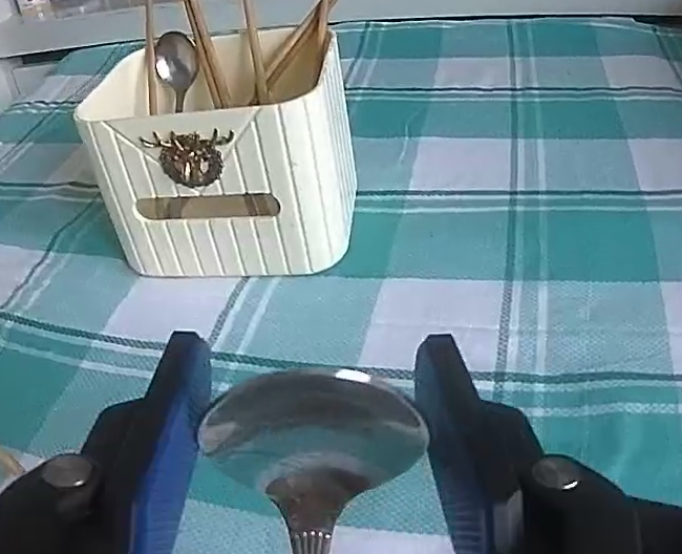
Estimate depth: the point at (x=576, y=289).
38.2 centimetres
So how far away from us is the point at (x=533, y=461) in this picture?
9.3 centimetres
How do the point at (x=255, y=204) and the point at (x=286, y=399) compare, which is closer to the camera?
The point at (x=286, y=399)
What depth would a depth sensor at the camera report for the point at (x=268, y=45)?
44.5 centimetres
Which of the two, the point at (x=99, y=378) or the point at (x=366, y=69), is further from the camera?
The point at (x=366, y=69)
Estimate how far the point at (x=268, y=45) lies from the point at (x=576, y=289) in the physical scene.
27.4 centimetres
